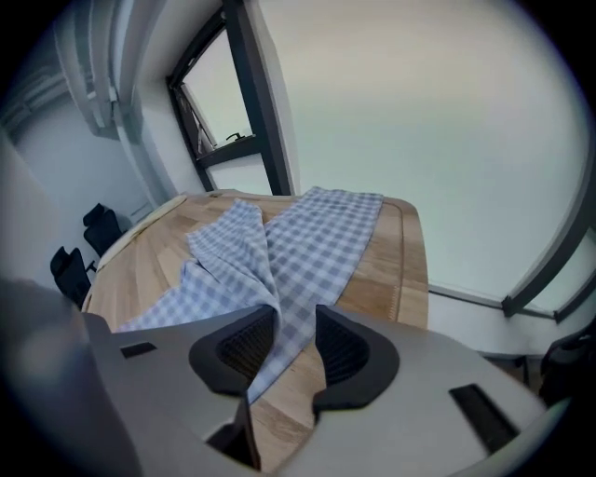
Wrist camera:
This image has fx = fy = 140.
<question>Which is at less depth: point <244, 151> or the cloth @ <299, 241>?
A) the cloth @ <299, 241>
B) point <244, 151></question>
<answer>A)</answer>
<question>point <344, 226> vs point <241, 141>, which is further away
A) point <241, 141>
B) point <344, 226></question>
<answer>A)</answer>
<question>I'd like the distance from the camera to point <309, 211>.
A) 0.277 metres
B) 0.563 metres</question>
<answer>A)</answer>
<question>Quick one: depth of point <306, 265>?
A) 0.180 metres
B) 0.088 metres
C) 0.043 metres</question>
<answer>A)</answer>
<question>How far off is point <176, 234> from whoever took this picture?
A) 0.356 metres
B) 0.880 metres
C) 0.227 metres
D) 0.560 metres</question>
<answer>A)</answer>
